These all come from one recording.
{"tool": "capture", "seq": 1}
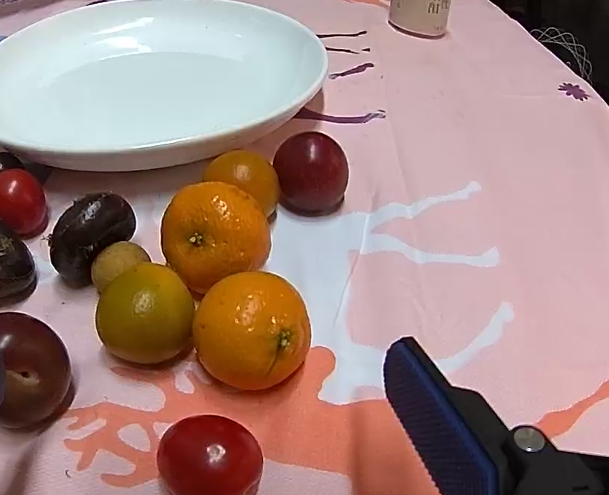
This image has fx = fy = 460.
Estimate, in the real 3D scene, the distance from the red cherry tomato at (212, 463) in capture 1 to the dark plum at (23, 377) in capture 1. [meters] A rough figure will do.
Close to 0.06 metres.
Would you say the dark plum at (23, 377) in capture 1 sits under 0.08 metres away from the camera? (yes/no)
no
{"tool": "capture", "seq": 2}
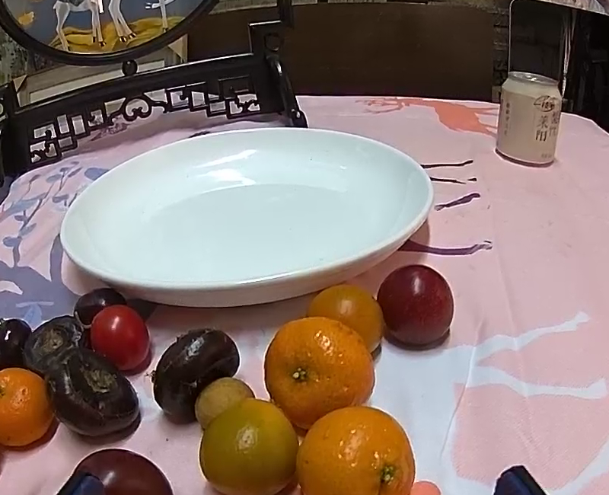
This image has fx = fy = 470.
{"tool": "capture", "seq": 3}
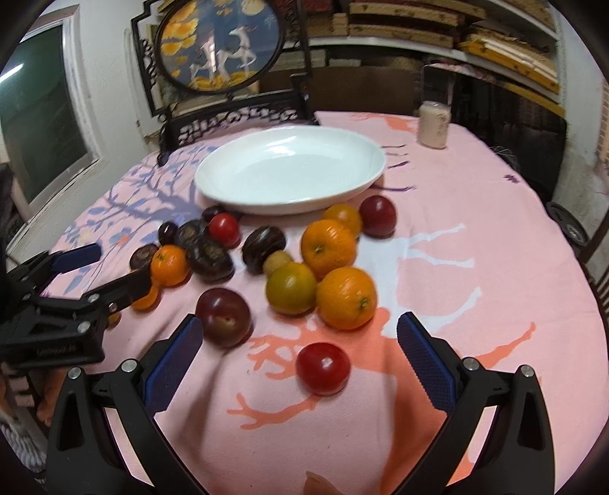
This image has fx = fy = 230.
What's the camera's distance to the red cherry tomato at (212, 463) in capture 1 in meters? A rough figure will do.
Looks like 0.12 metres.
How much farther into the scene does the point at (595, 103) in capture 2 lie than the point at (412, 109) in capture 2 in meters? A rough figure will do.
0.46 metres more distance.
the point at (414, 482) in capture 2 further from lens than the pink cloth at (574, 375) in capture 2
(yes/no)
no
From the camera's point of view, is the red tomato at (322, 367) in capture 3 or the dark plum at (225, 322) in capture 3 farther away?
The dark plum is deeper.
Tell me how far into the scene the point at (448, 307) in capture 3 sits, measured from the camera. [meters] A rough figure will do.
Estimated at 0.15 metres.
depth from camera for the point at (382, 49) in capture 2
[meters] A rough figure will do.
About 1.13 metres.
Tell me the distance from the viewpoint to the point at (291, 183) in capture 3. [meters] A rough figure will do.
0.29 metres from the camera.
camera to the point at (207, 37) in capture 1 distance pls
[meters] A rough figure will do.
I'd estimate 0.35 metres.
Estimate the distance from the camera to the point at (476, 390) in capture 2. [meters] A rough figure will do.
Its depth is about 0.19 metres.
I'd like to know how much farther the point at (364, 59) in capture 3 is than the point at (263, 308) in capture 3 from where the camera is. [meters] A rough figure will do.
Around 0.71 metres, I think.
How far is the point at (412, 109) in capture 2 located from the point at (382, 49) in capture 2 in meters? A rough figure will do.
roughly 0.62 metres
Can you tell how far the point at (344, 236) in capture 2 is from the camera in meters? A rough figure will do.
Roughly 0.30 metres from the viewpoint.
